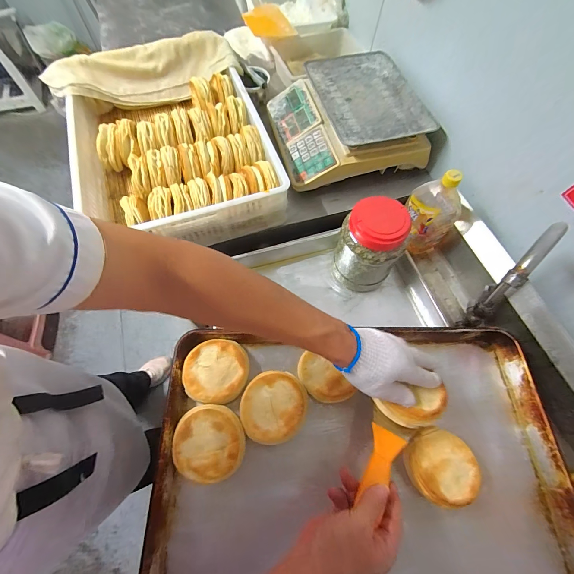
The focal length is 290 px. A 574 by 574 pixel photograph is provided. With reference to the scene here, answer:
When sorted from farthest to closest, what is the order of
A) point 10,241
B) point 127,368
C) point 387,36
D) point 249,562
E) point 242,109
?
point 127,368 → point 387,36 → point 242,109 → point 249,562 → point 10,241

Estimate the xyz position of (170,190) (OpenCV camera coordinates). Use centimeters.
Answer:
(-23.8, -19.7, 58.7)

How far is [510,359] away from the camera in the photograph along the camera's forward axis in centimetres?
53.1

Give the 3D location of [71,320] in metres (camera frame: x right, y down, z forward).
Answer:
(-1.081, 0.168, 1.441)

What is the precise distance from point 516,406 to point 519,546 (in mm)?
201

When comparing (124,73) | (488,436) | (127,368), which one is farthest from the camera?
(127,368)

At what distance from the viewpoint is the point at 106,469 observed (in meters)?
0.613

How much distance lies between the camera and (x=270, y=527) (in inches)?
16.99

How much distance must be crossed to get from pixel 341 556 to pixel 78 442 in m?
0.515

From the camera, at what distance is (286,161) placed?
0.743 meters

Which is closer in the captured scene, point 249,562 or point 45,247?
point 45,247

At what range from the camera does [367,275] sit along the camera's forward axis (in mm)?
604

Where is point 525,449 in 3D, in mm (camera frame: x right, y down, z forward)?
(403, 276, 486)

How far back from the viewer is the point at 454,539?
1.403ft

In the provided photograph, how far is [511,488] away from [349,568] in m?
0.343

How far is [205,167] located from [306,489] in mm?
647

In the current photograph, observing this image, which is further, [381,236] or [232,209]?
[232,209]

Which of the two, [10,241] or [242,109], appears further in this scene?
[242,109]

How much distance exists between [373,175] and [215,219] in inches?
16.85

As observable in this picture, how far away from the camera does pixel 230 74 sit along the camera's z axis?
2.533ft

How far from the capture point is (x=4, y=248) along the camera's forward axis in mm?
189

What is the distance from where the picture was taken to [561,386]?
51.6 cm

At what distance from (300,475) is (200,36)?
112.6 cm
